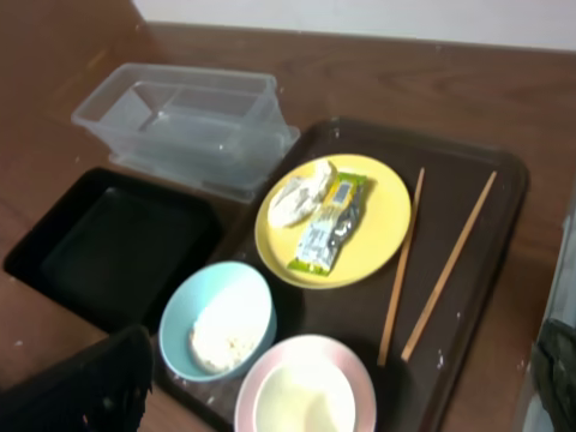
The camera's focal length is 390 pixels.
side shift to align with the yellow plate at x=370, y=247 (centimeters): right by 3.5
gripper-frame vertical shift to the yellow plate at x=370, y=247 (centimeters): down by 14.1
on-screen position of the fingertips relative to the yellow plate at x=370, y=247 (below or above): below
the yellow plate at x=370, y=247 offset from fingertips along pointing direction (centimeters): 30.5
